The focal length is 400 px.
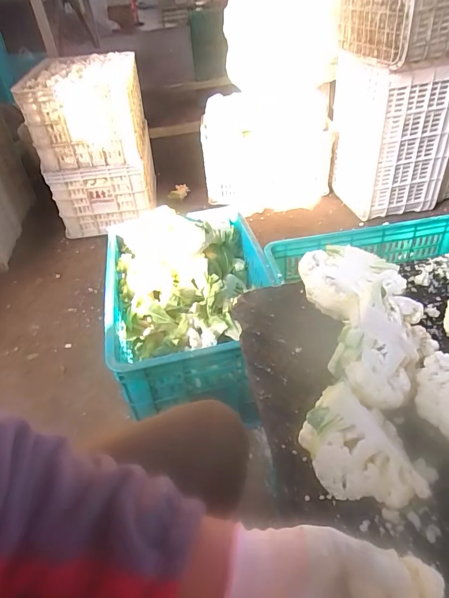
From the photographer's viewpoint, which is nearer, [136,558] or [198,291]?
[136,558]

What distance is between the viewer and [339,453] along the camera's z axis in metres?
0.407

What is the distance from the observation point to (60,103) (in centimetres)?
129.8

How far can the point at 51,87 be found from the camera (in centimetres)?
132.8

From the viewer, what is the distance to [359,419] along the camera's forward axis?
1.309 feet

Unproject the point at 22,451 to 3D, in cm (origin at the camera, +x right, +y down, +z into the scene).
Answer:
(-14.9, 11.3, 29.9)

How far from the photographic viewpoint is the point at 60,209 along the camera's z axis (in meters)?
1.504

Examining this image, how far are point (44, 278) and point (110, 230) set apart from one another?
17.84 inches

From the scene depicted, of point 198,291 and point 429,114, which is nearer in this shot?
point 198,291

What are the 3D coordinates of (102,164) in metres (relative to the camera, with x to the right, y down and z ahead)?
(-0.430, -0.474, 1.411)

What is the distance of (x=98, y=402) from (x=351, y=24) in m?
1.317

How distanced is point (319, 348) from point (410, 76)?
1032 mm

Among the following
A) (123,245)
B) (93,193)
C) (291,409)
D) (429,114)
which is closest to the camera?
(291,409)

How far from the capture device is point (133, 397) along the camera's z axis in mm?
749

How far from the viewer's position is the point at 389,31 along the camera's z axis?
1.092 meters

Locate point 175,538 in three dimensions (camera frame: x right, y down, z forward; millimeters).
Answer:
(-35, 170, 286)

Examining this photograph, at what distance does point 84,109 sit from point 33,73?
10.74 inches

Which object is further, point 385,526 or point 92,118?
point 92,118

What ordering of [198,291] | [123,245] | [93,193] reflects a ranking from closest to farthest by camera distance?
[198,291]
[123,245]
[93,193]

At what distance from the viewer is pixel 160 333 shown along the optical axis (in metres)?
0.916

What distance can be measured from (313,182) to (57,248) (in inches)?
42.72

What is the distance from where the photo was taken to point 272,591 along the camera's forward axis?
28.5 centimetres

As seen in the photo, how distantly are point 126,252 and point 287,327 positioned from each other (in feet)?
1.841
